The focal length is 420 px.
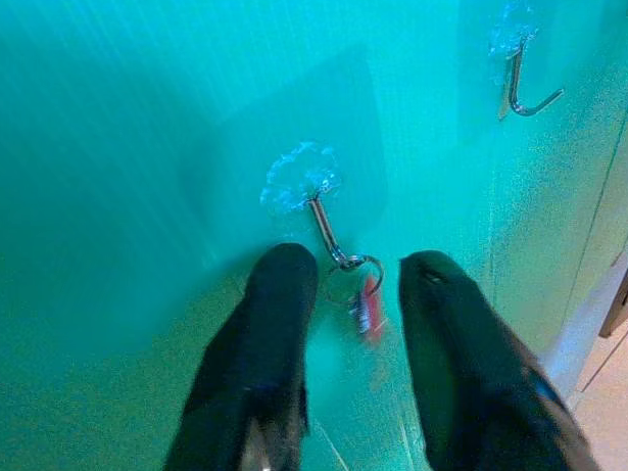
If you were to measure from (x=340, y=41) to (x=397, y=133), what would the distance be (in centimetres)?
3.2

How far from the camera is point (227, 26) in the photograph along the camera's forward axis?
0.072 meters

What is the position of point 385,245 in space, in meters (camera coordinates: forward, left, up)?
(0.128, -0.022, -0.003)

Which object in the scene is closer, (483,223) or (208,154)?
(208,154)

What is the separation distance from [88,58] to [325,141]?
0.167ft

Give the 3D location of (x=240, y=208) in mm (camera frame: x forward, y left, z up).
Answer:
(92, 16, 6)

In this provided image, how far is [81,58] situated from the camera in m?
0.062

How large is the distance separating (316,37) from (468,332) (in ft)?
0.208

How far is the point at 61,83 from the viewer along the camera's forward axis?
0.062m

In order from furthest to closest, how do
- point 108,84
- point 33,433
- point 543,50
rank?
point 543,50 → point 33,433 → point 108,84

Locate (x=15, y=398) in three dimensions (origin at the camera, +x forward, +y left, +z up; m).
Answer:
(0.081, 0.057, -0.031)

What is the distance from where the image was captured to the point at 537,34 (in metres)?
0.132

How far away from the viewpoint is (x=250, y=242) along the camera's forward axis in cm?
9.8

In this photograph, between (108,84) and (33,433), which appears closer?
(108,84)

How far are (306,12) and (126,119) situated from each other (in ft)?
0.130

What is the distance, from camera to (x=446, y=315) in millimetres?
72

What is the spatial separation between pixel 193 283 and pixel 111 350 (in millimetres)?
21

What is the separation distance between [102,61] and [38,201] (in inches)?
0.96

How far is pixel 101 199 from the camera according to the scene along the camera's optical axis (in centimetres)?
7.2

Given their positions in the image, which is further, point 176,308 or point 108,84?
point 176,308

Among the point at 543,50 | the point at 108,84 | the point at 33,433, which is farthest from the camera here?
the point at 543,50

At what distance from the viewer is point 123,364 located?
0.091 meters

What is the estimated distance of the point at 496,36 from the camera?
0.120 meters
